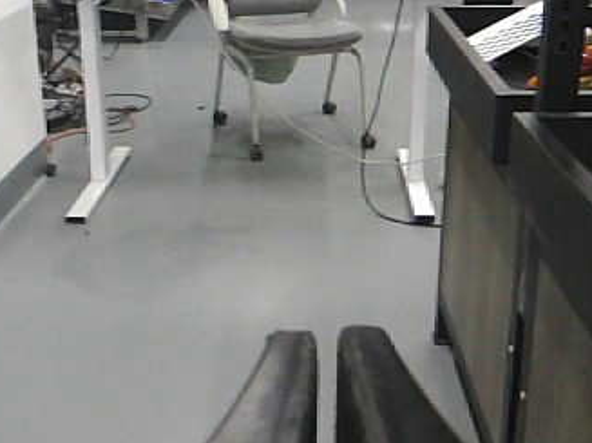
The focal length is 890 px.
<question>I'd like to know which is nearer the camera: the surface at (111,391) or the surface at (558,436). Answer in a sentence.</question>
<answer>The surface at (558,436) is closest.</answer>
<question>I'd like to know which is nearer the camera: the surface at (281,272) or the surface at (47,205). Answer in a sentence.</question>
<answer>The surface at (281,272) is closest.</answer>
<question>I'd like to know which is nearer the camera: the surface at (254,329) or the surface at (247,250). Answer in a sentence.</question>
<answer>The surface at (254,329) is closest.</answer>
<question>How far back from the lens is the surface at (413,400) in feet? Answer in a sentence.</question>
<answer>The depth is 0.3 feet.</answer>
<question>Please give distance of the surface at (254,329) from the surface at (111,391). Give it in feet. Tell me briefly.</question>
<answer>Estimated: 1.2 feet.</answer>
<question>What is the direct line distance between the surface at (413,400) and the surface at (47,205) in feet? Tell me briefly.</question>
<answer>Best guess: 9.6 feet.</answer>
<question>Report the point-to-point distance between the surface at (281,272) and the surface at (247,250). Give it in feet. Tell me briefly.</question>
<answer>0.6 feet or so.</answer>
